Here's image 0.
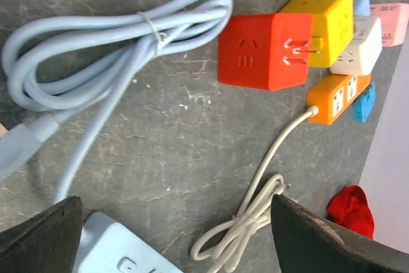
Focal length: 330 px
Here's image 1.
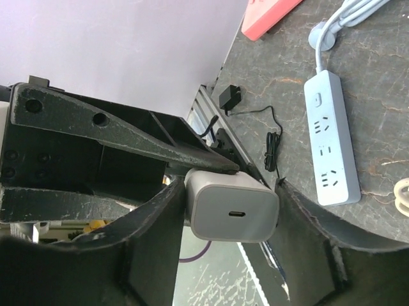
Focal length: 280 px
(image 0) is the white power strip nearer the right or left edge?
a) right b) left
b
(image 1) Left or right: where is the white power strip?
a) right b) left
a
